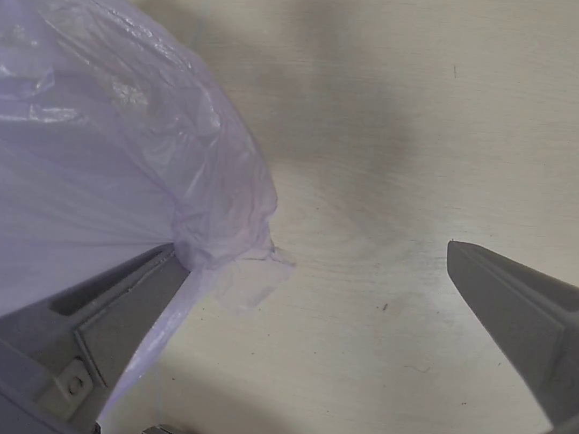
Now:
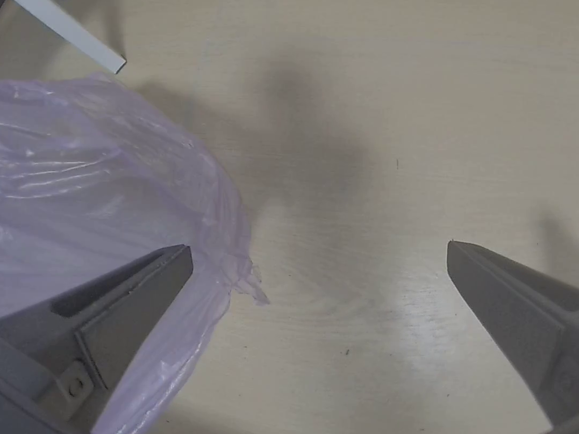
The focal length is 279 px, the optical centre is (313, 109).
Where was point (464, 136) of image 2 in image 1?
[533, 44]
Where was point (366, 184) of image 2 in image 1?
[416, 95]
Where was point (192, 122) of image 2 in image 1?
[205, 31]
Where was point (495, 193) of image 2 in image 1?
[570, 116]
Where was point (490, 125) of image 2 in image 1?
[561, 36]
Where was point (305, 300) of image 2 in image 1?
[335, 240]
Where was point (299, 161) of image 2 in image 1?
[332, 67]
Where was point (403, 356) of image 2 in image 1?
[452, 315]
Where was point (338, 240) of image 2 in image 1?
[380, 165]
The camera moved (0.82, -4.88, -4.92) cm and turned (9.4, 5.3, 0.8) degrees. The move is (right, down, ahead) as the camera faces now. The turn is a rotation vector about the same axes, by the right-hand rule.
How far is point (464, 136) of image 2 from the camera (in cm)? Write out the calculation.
In image 1: (533, 44)
Lens distortion: too large to triangulate
Depth ≈ 25.7 cm
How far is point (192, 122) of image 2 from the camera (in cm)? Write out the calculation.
In image 1: (205, 31)
Lens distortion: too large to triangulate
Depth ≈ 31.3 cm
